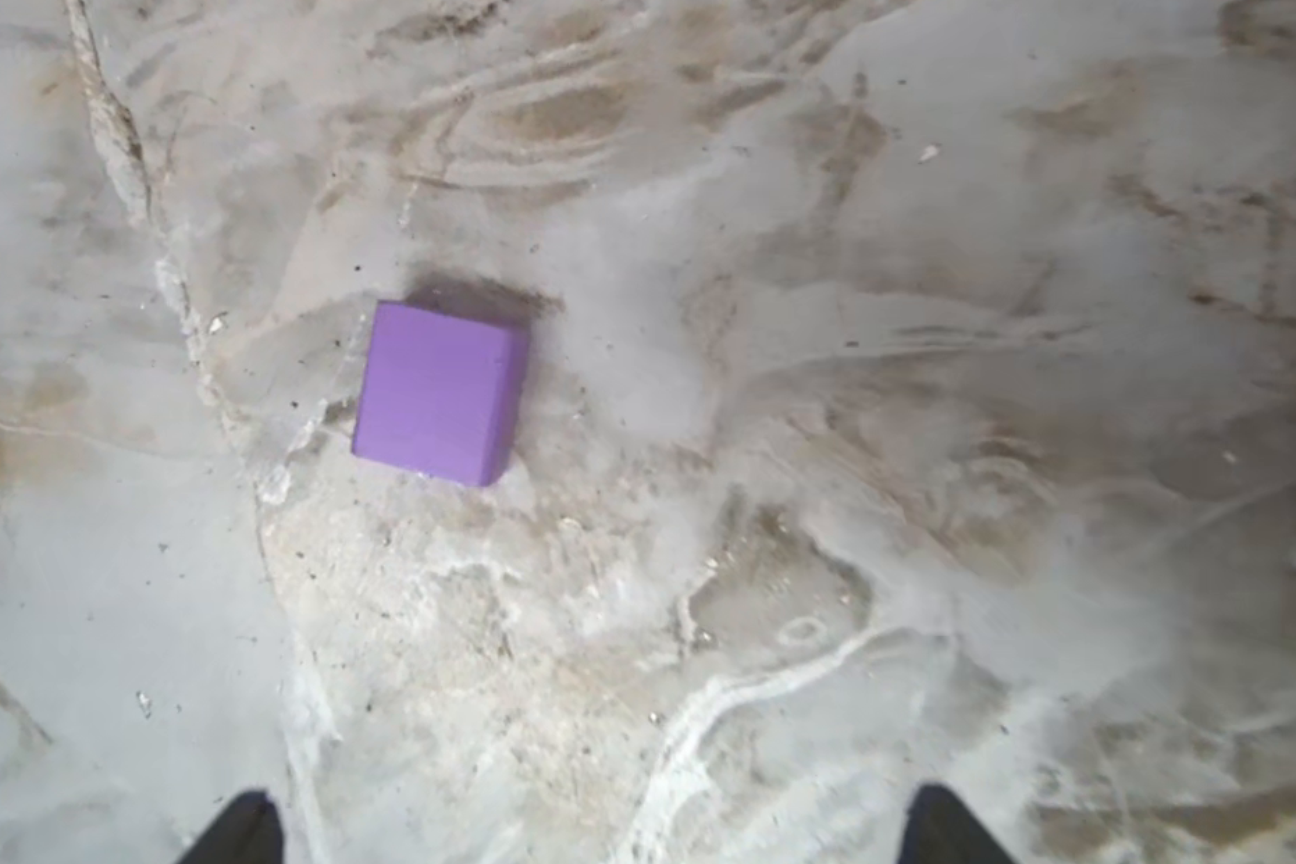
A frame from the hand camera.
Splitting the image down the middle and listing items per half, on which half's list, left or right, does the purple rounded-edge wooden block @ 441,368 not appear? -> right
Suppose a robot drags the purple rounded-edge wooden block @ 441,368 a little to the right. Relative to the image, is that away from the centre or toward the centre? -> toward the centre
